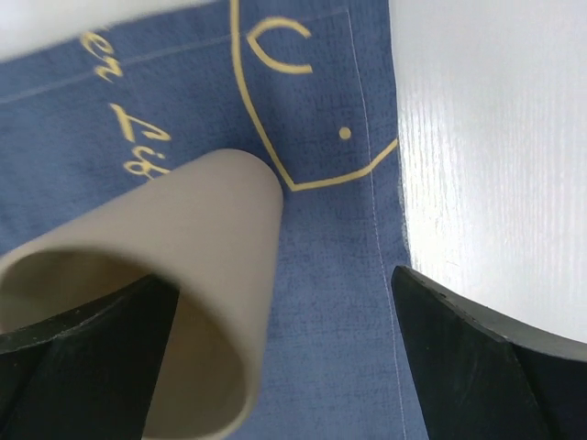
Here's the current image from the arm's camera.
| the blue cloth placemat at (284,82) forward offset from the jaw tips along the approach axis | 103 millimetres |
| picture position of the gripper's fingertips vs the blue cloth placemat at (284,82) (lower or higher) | lower |
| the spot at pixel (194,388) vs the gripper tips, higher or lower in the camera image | lower |
